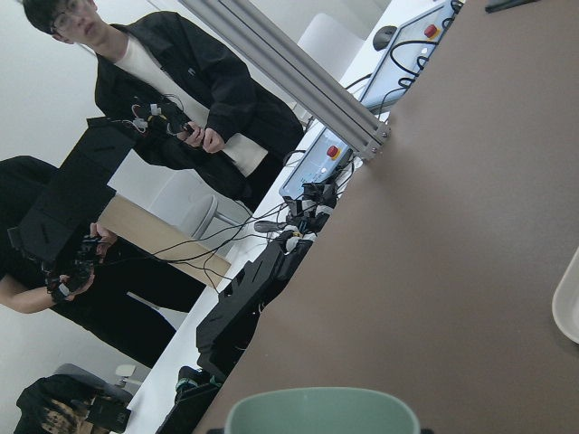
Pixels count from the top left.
the spot at pixel x=289, y=158 range from camera (centimetres): 143
est. distance the spot at pixel x=244, y=196 to the spot at pixel x=289, y=158 (centimetres): 26
the spot at pixel x=352, y=302/the spot at pixel x=244, y=196 closer to camera: spot at pixel x=352, y=302
depth reading for the spot at pixel x=431, y=117 (centimetres): 65
farthest of the spot at pixel x=185, y=346 and the spot at pixel x=201, y=391: spot at pixel x=185, y=346
the spot at pixel x=185, y=346 / the spot at pixel x=280, y=204 distance (centimetres): 50
